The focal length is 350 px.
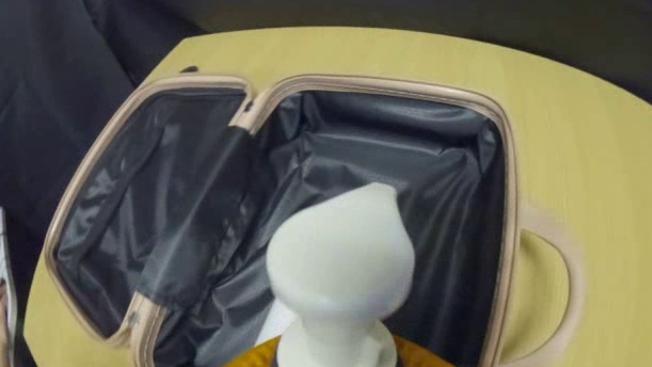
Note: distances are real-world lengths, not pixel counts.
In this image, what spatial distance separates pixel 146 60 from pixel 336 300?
3.005ft

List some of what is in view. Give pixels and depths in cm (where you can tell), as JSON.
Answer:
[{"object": "table", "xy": [610, 140], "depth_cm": 29.4}, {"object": "suitcase handle", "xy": [552, 289], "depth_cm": 23.8}, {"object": "white pump bottle", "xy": [340, 278]}]

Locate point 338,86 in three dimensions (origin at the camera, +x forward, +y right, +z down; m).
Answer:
(0.334, 0.013, -0.113)

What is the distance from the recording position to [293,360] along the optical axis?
9.9 cm

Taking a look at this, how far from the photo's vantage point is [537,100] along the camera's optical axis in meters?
0.352

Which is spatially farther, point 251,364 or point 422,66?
point 422,66

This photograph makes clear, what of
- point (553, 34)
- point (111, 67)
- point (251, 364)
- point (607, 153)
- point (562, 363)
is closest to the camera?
point (251, 364)

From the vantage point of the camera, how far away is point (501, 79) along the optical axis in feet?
1.258

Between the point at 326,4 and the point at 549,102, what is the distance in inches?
16.01

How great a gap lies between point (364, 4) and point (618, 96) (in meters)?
0.430

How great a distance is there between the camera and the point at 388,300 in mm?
70

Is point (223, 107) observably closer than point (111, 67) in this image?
Yes

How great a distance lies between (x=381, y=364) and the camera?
0.098 m

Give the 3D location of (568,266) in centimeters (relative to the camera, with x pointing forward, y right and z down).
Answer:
(23.8, 21.8, 8.4)

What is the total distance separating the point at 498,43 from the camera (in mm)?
430

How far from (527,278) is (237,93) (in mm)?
373

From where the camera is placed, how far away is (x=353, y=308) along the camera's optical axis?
0.067 metres

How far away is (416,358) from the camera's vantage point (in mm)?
110
